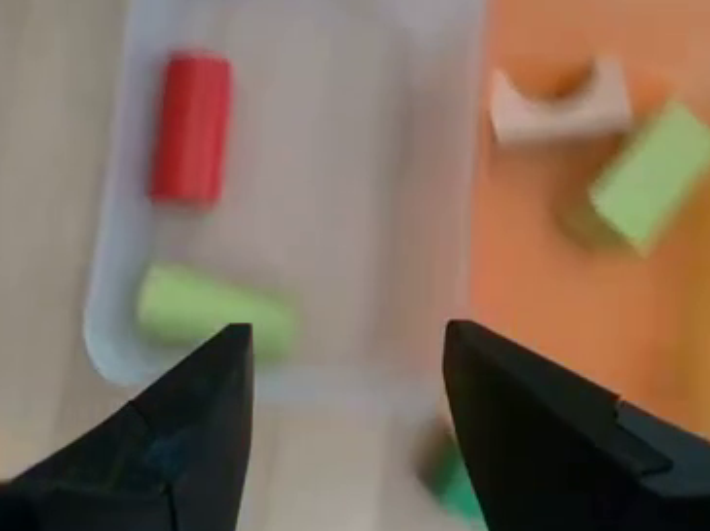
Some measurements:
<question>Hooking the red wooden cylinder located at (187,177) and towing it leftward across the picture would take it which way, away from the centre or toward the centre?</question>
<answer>away from the centre</answer>
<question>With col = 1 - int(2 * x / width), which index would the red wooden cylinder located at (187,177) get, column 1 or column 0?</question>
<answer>column 1</answer>
